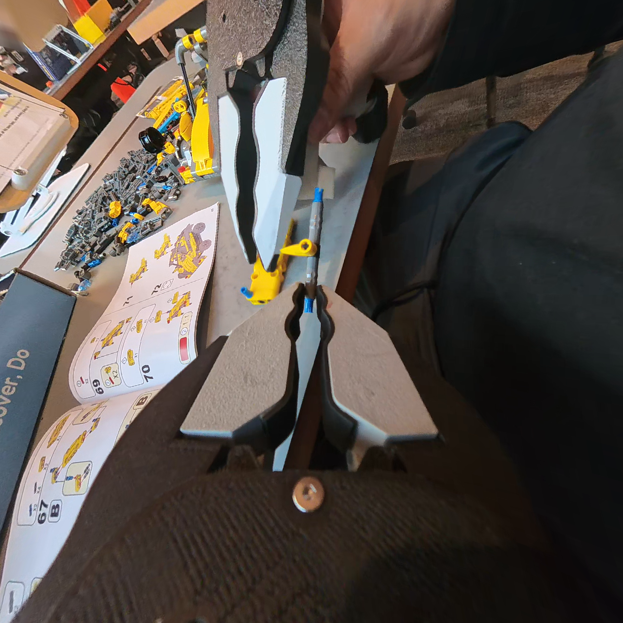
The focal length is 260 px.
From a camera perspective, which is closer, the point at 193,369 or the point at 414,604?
the point at 414,604

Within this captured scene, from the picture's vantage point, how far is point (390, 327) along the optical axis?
0.245 meters

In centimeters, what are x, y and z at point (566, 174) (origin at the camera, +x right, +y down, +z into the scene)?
(10.5, -5.6, 10.7)

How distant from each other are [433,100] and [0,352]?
167.0 centimetres

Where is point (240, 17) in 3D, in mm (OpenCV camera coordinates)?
(-35, -146, 130)

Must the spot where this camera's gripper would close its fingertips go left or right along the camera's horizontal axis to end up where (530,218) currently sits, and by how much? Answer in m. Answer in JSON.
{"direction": "right", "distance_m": 0.100}

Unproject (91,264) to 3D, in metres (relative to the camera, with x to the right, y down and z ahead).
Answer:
(-0.273, -0.058, 0.324)

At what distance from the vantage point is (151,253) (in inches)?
11.07

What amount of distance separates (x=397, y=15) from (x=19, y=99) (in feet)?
2.325

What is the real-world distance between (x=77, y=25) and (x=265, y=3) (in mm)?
2645

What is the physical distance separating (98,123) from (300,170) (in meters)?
2.464

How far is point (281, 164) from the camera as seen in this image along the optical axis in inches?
5.41

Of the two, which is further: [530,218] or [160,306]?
[160,306]

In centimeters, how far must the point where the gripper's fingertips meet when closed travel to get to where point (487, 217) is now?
11.1

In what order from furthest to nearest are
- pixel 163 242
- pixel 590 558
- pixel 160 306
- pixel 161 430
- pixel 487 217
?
1. pixel 163 242
2. pixel 160 306
3. pixel 487 217
4. pixel 590 558
5. pixel 161 430

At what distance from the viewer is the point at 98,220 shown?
14.59 inches

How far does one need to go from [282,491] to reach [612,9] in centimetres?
34.1

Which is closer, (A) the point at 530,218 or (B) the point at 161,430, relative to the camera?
(B) the point at 161,430

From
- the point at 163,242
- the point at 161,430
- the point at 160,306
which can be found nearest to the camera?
the point at 161,430

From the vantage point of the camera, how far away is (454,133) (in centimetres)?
108.9

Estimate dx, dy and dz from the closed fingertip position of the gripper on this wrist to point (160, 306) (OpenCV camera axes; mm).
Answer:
(-125, 11, 65)

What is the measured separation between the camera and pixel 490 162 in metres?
0.247

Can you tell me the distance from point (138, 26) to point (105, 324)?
34.54 inches

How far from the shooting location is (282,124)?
13.0 cm

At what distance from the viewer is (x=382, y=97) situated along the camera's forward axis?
191 mm

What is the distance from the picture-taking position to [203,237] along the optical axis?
0.254 metres

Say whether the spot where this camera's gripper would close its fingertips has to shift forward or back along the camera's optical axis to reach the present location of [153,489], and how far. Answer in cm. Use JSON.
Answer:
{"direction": "back", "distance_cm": 9.8}
